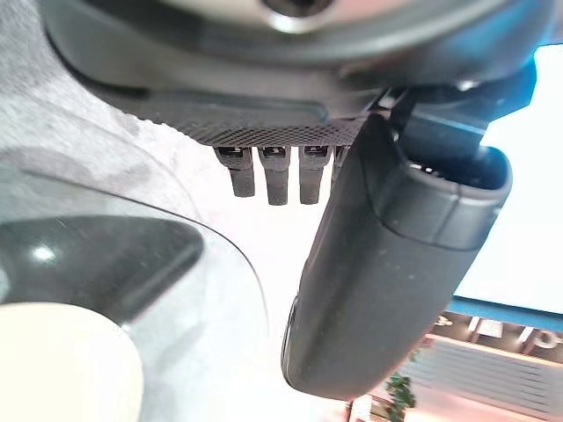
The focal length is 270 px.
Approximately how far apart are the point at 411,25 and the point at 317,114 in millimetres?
23

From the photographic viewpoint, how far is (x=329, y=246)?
0.205 feet

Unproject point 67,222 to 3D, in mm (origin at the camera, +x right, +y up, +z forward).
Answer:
(-155, 0, 184)

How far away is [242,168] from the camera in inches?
5.59

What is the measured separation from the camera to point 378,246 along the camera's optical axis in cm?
5.2

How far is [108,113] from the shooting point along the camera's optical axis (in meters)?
0.205

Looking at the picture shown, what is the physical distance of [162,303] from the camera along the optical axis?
262 mm

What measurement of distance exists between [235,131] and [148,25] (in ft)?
0.153

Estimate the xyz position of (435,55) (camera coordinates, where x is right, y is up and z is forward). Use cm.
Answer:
(2.2, 2.6, 4.1)

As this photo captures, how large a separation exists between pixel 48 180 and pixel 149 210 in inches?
3.07

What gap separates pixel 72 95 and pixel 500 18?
0.794 feet

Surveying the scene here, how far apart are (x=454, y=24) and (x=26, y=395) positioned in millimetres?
198

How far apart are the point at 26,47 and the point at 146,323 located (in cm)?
22.1

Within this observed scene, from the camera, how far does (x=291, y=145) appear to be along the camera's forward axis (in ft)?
0.344

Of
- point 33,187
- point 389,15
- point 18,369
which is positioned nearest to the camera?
point 389,15

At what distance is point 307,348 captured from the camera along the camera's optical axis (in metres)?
0.076

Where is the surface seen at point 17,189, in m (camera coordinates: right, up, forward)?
(-0.166, 0.020, 0.159)

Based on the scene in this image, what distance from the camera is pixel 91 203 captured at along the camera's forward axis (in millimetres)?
198

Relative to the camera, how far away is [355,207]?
54 millimetres

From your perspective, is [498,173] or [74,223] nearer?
[498,173]

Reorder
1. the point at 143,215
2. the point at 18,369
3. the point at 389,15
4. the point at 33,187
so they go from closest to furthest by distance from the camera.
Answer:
the point at 389,15 < the point at 18,369 < the point at 33,187 < the point at 143,215

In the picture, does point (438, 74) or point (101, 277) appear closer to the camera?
point (438, 74)

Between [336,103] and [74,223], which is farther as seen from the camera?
[74,223]
